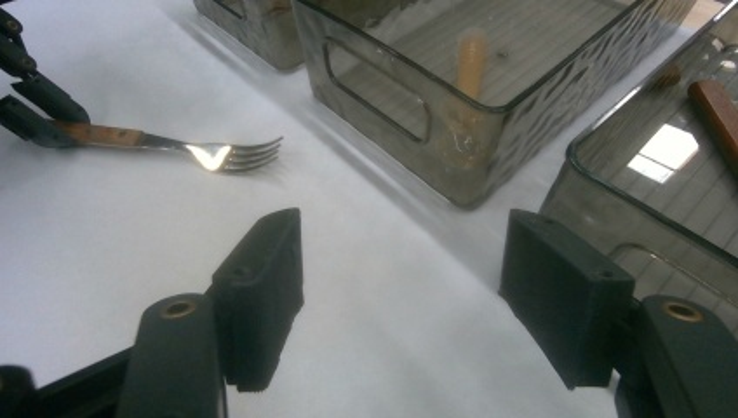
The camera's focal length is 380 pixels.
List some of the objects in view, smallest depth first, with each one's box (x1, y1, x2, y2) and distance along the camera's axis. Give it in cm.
clear gray plastic bin: [294, 0, 694, 207]; 16.0 cm
clear gray plastic bin: [541, 9, 738, 336]; 21.5 cm
brown wooden handle: [688, 80, 738, 176]; 23.0 cm

